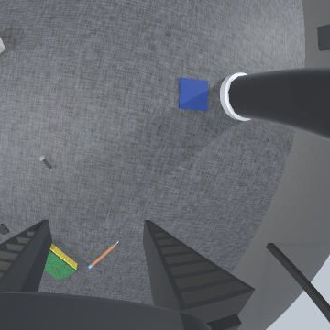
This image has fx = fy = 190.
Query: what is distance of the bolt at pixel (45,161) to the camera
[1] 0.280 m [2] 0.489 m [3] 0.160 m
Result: [1] 0.280 m
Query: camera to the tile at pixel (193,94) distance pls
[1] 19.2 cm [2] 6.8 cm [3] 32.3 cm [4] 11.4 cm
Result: [3] 32.3 cm
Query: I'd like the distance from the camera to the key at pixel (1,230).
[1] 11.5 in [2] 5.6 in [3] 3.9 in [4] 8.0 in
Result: [1] 11.5 in
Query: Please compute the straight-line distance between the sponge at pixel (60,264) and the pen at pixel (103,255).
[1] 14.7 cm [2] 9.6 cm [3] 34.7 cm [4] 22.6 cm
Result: [2] 9.6 cm
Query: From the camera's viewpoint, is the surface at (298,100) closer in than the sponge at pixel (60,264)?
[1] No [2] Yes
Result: [2] Yes
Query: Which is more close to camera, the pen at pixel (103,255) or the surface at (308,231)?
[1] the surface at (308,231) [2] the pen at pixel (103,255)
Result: [2] the pen at pixel (103,255)
